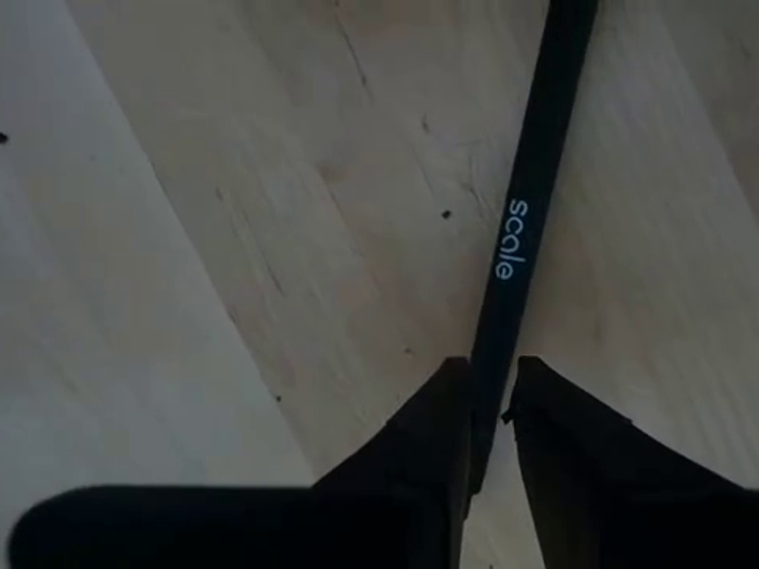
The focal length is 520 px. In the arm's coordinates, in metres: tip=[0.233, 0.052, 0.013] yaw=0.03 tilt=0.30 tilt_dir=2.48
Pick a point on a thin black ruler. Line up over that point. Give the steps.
Thin black ruler: pixel (516, 237)
Spot straight below the gripper: (487, 370)
Error right in the picture ≈ 0.005 m
Error up in the picture ≈ 0.029 m
Picture right, in the arm's axes = (cos(yaw), sin(yaw)) = (cos(0.03), sin(0.03)) = (1.000, 0.030)
Picture up, in the arm's axes = (-sin(yaw), cos(yaw)) = (-0.030, 1.000)
Move = error right × picture right + error up × picture up = 0.005 × (1.000, 0.030) + 0.029 × (-0.030, 1.000) = (0.004, 0.029) m
New position = tip + move = (0.233, 0.052) + (0.004, 0.029) = (0.237, 0.081) m
Distance to move = √(0.004² + 0.029²) = 0.029 m
Lined up before the move (within 0.02 m)? 0.029 ≥ 0.02, so no
